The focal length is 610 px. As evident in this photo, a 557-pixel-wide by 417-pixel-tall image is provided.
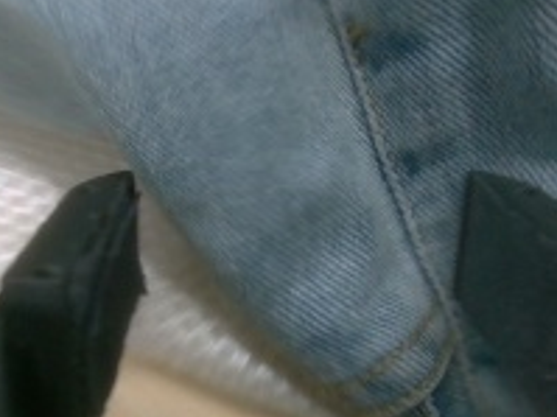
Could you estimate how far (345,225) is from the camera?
0.305ft

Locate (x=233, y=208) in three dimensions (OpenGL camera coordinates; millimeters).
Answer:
(-7, 0, -92)

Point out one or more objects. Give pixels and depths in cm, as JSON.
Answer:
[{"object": "jeans", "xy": [491, 20], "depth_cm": 8.9}]

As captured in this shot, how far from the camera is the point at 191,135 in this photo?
0.091m

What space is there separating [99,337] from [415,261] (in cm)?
4.9

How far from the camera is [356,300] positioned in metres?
0.092

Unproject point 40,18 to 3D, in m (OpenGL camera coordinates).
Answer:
(-0.036, 0.029, -0.088)

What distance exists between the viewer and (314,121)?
9.3cm

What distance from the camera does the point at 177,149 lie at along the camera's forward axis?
9.1 cm

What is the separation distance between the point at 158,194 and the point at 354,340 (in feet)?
0.121

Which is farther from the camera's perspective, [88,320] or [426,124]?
[426,124]

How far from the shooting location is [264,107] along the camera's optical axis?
9.2 centimetres

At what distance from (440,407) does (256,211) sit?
4.0 centimetres

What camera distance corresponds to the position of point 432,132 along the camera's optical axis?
95 mm

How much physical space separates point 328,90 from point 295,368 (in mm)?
43

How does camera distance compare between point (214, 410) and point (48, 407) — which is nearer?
point (48, 407)

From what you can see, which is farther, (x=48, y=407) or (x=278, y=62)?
(x=278, y=62)

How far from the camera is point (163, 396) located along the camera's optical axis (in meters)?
0.097
